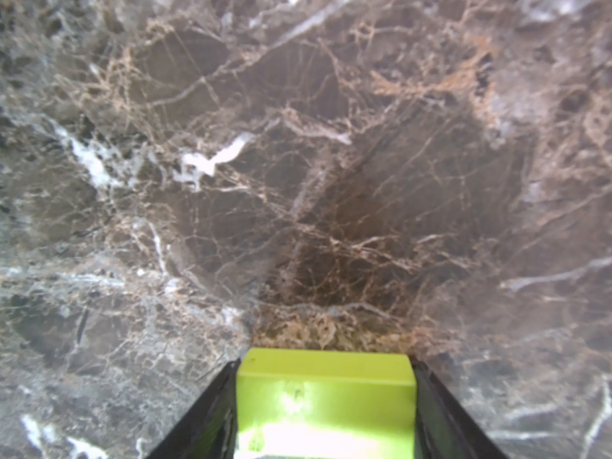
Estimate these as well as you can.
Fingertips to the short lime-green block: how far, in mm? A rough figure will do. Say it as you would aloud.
Fourteen millimetres
